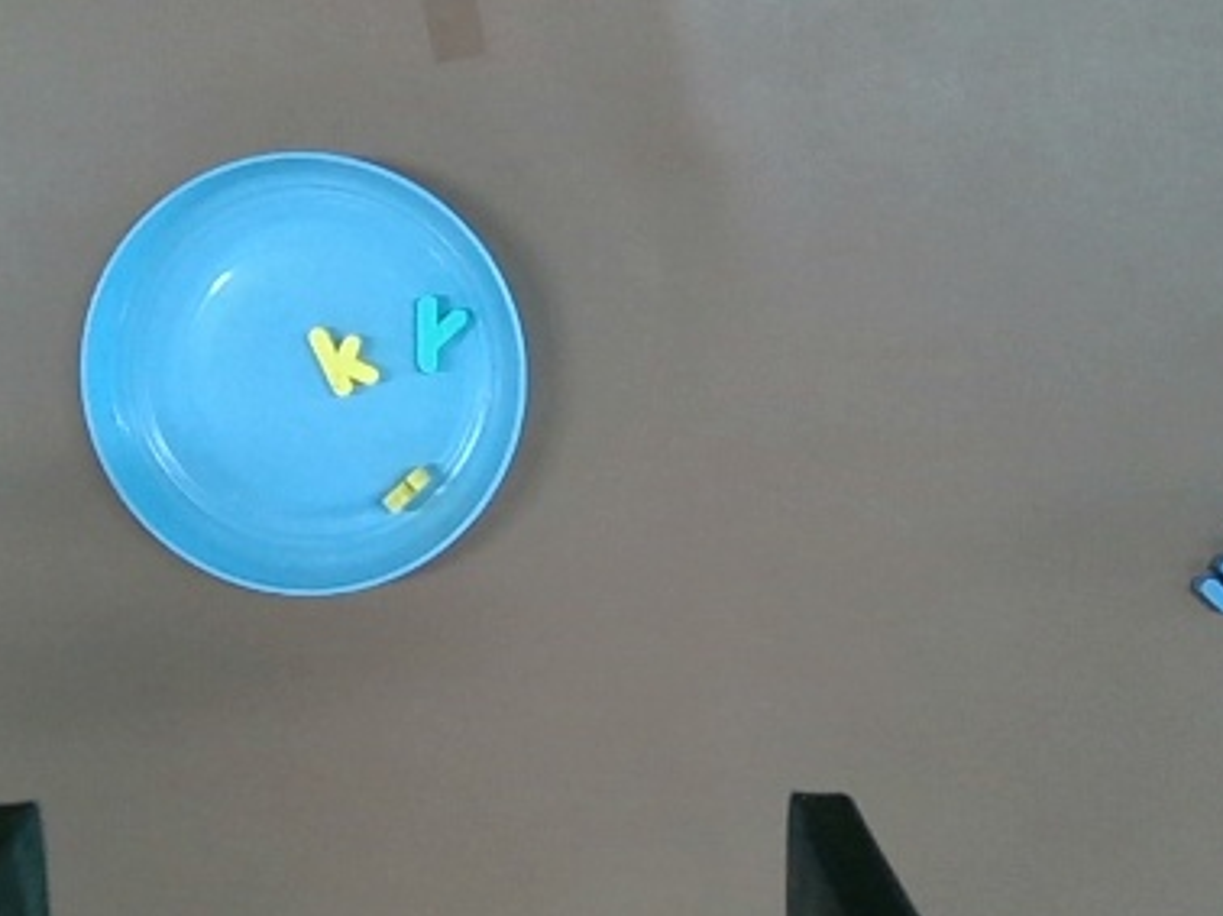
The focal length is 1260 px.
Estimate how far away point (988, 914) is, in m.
0.60
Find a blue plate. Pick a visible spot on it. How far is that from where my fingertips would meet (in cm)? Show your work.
Where the fingertips would meet: pixel (423, 821), depth ≈ 16.4 cm
Blue plate: pixel (257, 470), depth ≈ 57.6 cm
Forward = object depth - fingertip depth = 57.6 - 16.4 = 41.2 cm
Right of the fingertips ≈ -10.2 cm
Down from the fingertips ≈ -0.6 cm
Straight-line distance = sqrt(forward^2 + right^2 + down^2) = sqrt(41.2^2 + (-10.2)^2 + (-0.6)^2) = 42.4 cm
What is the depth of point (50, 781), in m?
0.60
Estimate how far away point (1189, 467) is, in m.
0.57
